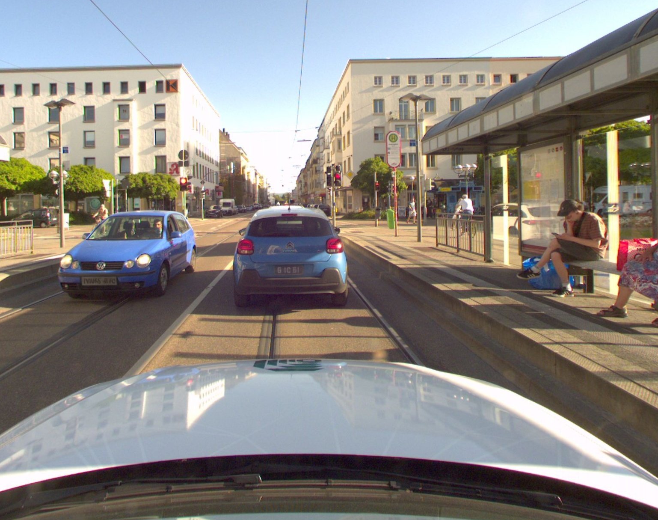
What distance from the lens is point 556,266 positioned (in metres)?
5.76

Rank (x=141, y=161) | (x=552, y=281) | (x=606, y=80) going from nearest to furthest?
(x=606, y=80)
(x=552, y=281)
(x=141, y=161)

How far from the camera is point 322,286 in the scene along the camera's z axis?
5.79 metres

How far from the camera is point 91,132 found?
44442mm

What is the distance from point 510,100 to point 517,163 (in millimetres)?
2506

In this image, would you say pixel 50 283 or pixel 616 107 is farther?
pixel 50 283

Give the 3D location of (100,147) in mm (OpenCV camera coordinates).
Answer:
(-26837, -12758, 44503)

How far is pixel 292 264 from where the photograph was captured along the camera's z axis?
234 inches

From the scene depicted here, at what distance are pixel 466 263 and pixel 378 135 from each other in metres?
42.4

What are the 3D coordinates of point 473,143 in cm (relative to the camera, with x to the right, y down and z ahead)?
(251, -205, 746)

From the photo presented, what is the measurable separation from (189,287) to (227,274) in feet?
4.77

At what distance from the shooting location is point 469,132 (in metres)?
6.47

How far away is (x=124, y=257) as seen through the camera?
6608 millimetres

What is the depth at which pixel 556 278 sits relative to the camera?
6.08 metres

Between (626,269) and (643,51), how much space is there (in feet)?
7.20

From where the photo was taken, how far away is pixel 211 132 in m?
64.6

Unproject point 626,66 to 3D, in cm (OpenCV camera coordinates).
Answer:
(243, -159, 353)

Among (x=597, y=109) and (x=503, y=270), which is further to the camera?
(x=503, y=270)

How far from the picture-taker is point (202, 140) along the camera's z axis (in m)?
56.9

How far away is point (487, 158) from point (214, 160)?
2543 inches

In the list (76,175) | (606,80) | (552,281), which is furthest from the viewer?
(76,175)

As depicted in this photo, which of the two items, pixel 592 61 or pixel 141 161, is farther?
pixel 141 161

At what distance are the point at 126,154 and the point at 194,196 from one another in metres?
10.3
